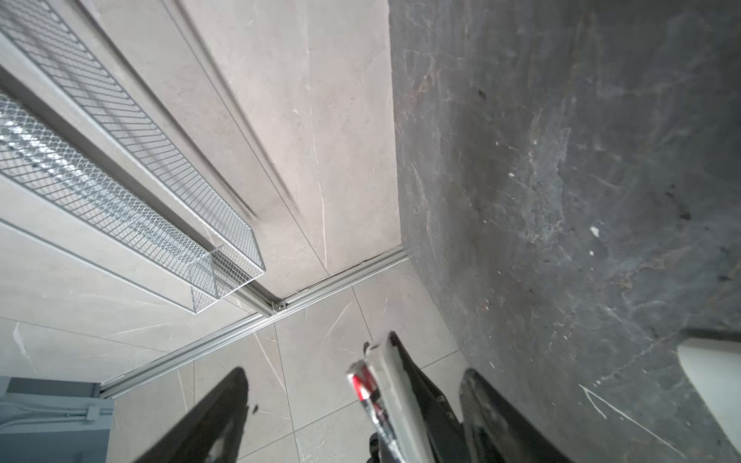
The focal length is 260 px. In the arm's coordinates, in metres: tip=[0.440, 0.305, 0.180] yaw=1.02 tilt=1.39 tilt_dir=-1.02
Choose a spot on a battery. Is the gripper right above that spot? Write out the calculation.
Battery: pixel (367, 391)
Going straight down, the gripper lands: right of the picture
Gap right in the picture ≈ 0.011 m, after correcting for the viewing angle (in raw pixels, the point is left of the landing spot)
Gap up in the picture ≈ -0.011 m
Picture right, in the arm's axes = (cos(yaw), sin(yaw)) = (cos(1.02), sin(1.02)) = (0.523, 0.852)
Picture up, in the arm's axes = (-sin(yaw), cos(yaw)) = (-0.852, 0.523)
Move = gap right × picture right + gap up × picture up = 0.011 × (0.523, 0.852) + (-0.011) × (-0.852, 0.523) = (0.015, 0.004) m
Goal = tip + move = (0.440, 0.305) + (0.015, 0.004) = (0.455, 0.309) m
Length of the move = √(0.015² + 0.004²) = 0.016 m
Lined up (within 0.02 m)? 0.016 < 0.02, so yes
